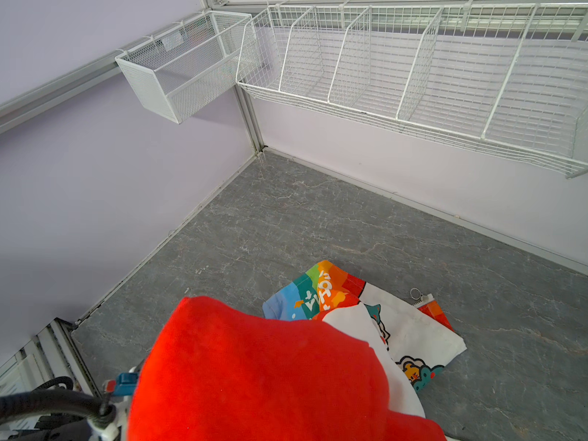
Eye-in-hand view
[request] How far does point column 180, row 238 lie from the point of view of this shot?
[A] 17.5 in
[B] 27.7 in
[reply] B
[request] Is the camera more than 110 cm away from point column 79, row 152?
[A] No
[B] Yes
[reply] A
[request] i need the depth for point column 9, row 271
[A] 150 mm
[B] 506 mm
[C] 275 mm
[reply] B
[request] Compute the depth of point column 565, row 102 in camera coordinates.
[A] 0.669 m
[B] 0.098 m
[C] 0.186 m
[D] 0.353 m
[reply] D
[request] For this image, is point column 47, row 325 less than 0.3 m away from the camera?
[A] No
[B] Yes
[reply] A
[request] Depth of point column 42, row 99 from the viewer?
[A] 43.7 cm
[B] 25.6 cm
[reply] A
